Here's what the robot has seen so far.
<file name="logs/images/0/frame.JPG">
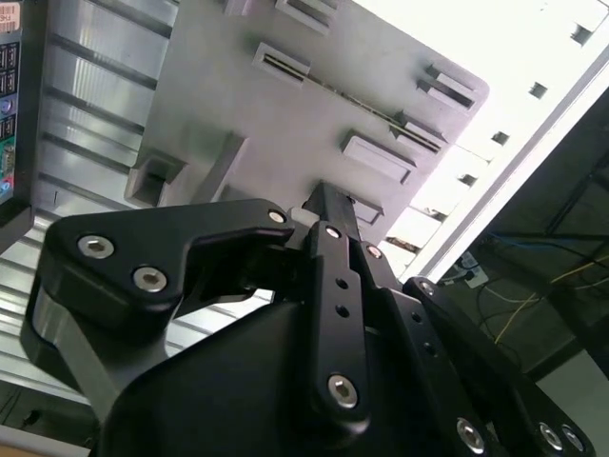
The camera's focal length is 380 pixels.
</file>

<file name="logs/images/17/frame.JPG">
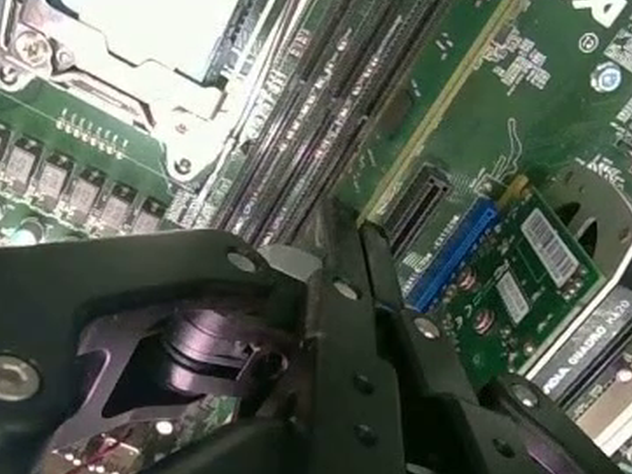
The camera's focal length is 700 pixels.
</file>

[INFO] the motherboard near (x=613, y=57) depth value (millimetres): 197
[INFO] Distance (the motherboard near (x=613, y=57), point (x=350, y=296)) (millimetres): 116
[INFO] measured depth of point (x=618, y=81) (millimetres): 198
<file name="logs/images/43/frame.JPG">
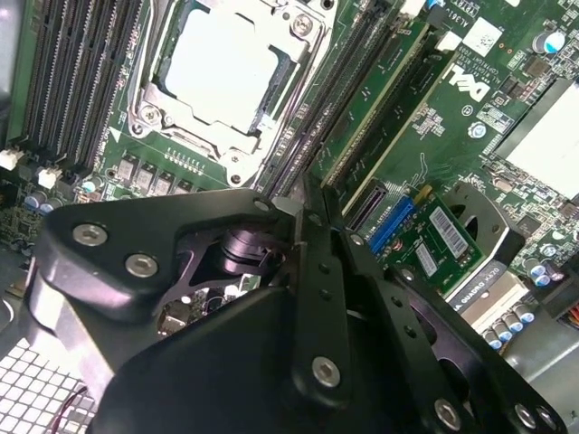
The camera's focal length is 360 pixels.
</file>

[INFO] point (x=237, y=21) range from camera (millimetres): 152
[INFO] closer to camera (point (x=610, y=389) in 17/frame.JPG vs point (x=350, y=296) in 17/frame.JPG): point (x=350, y=296) in 17/frame.JPG
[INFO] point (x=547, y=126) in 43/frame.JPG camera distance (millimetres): 161
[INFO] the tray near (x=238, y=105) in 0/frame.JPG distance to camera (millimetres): 279
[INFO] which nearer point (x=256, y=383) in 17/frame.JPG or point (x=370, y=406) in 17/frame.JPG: point (x=370, y=406) in 17/frame.JPG
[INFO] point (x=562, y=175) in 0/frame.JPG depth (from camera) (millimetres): 1123
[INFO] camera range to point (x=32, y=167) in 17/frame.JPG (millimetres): 207
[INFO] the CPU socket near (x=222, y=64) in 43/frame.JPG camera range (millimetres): 160
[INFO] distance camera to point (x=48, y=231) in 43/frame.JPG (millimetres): 69
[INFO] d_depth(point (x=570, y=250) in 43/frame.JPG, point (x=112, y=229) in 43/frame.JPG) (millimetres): 126
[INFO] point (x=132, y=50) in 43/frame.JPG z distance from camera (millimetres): 165
